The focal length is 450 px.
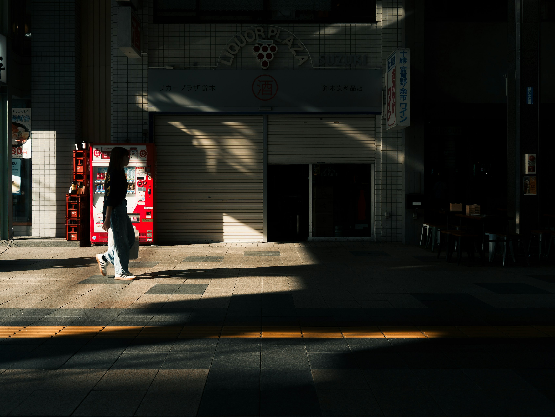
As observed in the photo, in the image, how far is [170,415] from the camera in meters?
2.82

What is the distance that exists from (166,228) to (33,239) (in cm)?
345

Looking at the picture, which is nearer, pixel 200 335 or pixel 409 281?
pixel 200 335

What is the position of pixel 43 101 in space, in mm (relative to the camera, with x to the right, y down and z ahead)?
(-6334, -2886, 12119)

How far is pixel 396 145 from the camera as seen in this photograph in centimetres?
1238

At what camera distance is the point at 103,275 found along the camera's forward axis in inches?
295

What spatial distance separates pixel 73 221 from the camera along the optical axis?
11470mm

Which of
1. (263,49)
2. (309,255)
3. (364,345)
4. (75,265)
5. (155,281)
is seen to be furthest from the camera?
(263,49)

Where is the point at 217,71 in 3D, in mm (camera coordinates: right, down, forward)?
(-1609, -3703, 12094)

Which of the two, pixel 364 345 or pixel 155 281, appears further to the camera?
pixel 155 281

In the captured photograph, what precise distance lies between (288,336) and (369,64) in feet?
32.0

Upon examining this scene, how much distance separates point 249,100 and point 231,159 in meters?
1.67

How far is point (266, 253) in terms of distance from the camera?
10570mm

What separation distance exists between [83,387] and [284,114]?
10.0 metres

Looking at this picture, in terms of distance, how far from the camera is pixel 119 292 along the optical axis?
6.24 m

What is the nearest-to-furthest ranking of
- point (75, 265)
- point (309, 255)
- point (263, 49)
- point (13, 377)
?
point (13, 377) < point (75, 265) < point (309, 255) < point (263, 49)

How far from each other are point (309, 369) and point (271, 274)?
4.25 meters

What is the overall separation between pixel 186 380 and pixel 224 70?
1013cm

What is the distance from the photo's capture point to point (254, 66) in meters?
12.2

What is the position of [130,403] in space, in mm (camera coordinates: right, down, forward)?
(-972, 1294, 2965)

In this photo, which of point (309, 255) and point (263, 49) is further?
point (263, 49)

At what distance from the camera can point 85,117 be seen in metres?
12.7

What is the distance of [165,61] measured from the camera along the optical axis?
12188 millimetres
